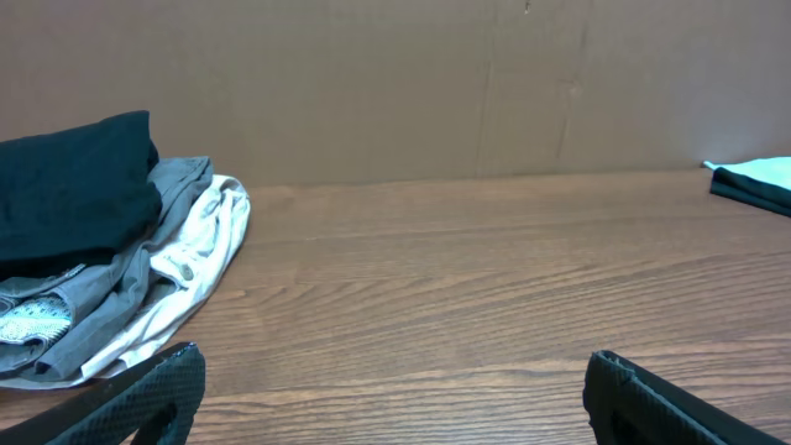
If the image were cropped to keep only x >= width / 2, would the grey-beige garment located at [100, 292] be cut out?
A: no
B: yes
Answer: B: yes
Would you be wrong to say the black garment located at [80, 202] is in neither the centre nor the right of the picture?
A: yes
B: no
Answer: B: no
